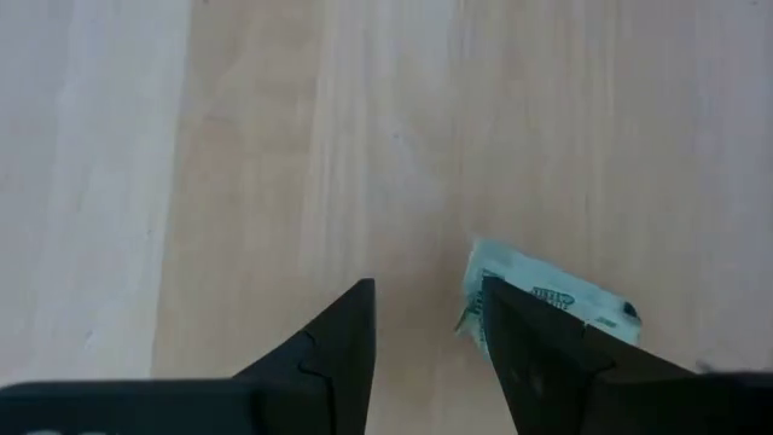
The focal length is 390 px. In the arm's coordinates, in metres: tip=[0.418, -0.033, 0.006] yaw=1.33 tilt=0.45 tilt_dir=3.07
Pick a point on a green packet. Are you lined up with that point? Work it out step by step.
Green packet: pixel (533, 276)
Going straight down, the gripper lands at: (425, 287)
Gap right in the picture ~ 0.031 m
Gap up in the picture ~ 0.004 m
Picture right, in the arm's axes = (cos(yaw), sin(yaw)) = (cos(1.33), sin(1.33)) = (0.238, 0.971)
Picture up, in the arm's axes = (-sin(yaw), cos(yaw)) = (-0.971, 0.238)
Move = gap right * picture right + gap up * picture up = 0.031 * (0.238, 0.971) + 0.004 * (-0.971, 0.238) = (0.003, 0.031) m
Goal = tip + move = (0.418, -0.033) + (0.003, 0.031) = (0.421, -0.002) m
Length of the move = sqrt(0.003**2 + 0.031**2) = 0.031 m
Lined up (within 0.02 m)? 0.031 >= 0.02, so no
